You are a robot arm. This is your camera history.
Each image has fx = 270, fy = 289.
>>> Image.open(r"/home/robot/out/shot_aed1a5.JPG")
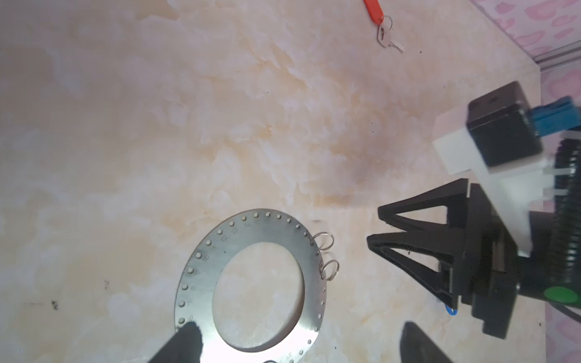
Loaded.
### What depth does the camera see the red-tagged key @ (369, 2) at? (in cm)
Approx. 32.5 cm.

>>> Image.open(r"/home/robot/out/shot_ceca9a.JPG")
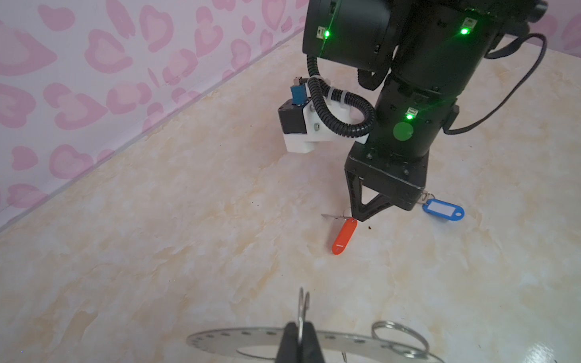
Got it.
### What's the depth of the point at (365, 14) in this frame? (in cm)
Approx. 16.9 cm.

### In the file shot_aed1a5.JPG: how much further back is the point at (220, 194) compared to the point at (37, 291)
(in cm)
Approx. 6.0 cm.

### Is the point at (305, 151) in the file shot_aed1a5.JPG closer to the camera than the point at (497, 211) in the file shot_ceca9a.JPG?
Yes.

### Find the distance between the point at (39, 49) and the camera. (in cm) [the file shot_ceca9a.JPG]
Approx. 37.6 cm.

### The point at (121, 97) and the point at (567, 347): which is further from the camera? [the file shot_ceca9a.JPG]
The point at (121, 97).

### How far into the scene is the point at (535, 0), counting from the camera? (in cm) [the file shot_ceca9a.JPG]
Approx. 12.6 cm.

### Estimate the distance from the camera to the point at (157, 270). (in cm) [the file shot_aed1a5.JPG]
Approx. 19.5 cm.

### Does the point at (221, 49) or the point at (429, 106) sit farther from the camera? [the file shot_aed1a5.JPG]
The point at (429, 106).

